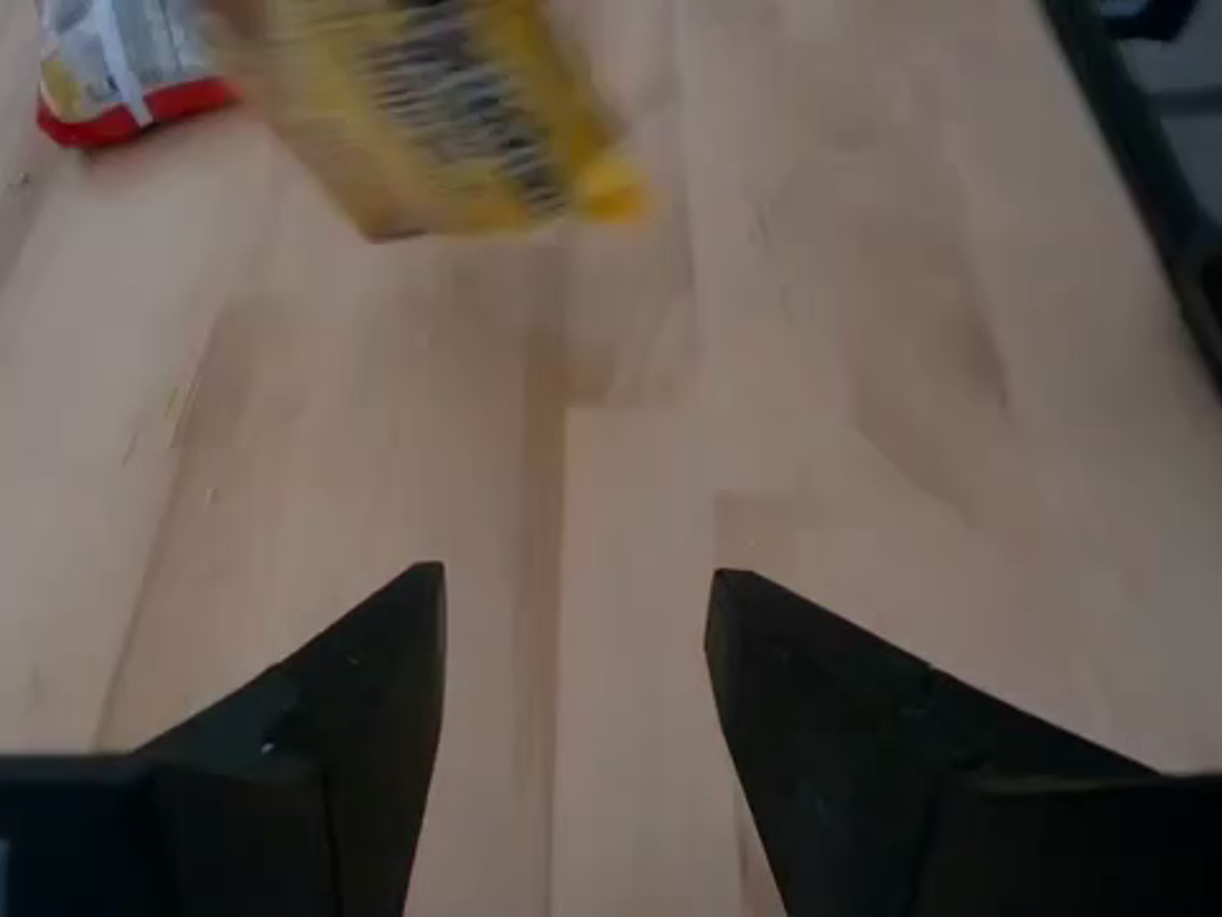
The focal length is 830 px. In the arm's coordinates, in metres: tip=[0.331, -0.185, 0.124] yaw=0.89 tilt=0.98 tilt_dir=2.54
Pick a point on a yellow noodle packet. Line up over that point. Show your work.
Yellow noodle packet: at (426, 98)
Going straight down, the gripper lands at: (617, 837)
Gap right in the picture ~ -0.036 m
Gap up in the picture ~ 0.156 m
Picture right, in the arm's axes = (cos(yaw), sin(yaw)) = (cos(0.89), sin(0.89)) = (0.629, 0.777)
Picture up, in the arm's axes = (-sin(yaw), cos(yaw)) = (-0.777, 0.629)
Move = gap right * picture right + gap up * picture up = -0.036 * (0.629, 0.777) + 0.156 * (-0.777, 0.629) = (-0.144, 0.070) m
Goal = tip + move = (0.331, -0.185) + (-0.144, 0.070) = (0.187, -0.115) m
Distance to move = sqrt((-0.144)**2 + 0.070**2) = 0.160 m
Already lined up (within 0.02 m)? 0.160 >= 0.02, so no
